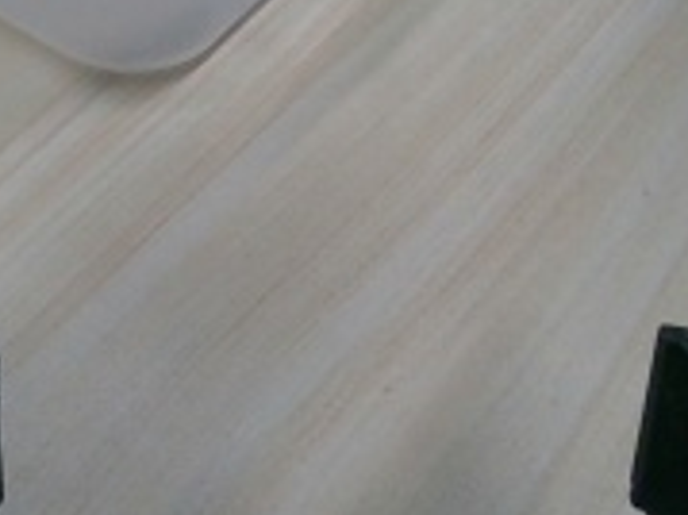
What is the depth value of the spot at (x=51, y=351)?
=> 143 mm.
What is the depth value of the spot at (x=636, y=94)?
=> 197 mm.
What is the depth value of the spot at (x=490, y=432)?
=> 147 mm.
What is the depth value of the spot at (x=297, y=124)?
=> 178 mm.
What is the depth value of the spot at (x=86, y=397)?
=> 139 mm.
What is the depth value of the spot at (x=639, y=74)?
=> 201 mm.
